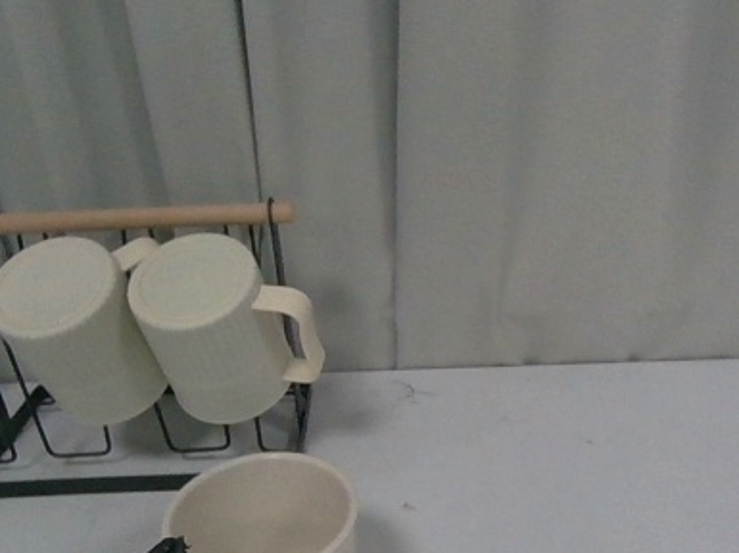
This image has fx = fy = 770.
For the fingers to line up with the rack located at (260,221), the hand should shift 103 mm to the left.
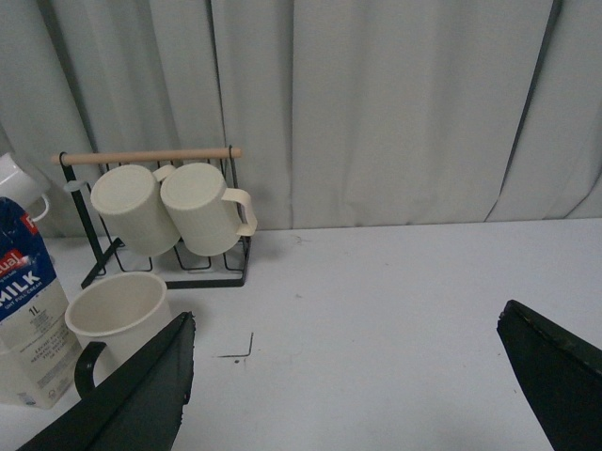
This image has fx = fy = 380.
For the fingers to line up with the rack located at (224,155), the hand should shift 109 mm to the left.
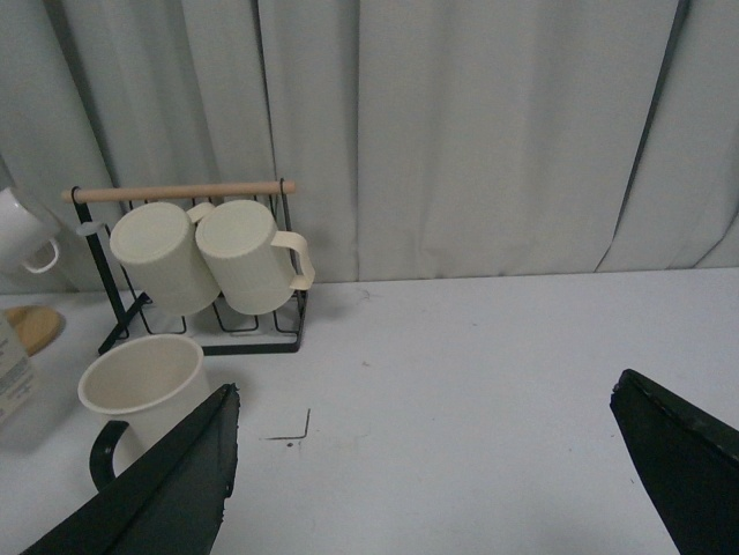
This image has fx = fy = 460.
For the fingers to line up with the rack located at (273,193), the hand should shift 111 mm to the left.
